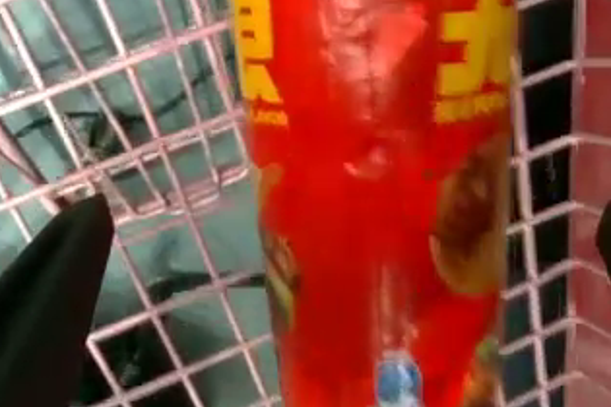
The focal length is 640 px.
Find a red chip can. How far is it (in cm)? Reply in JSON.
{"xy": [371, 179], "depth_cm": 13.1}
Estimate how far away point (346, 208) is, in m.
0.14
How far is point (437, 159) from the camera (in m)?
0.13
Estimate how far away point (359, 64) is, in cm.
12.1
